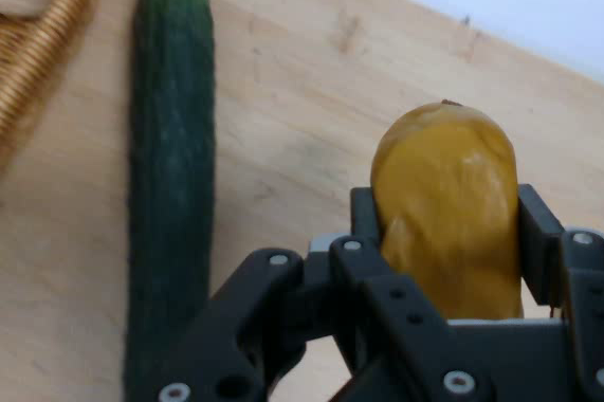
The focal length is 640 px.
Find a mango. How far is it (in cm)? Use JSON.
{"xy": [449, 202], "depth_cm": 17.4}
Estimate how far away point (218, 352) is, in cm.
10.9
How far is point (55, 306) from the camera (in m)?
0.298
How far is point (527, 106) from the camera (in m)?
0.340
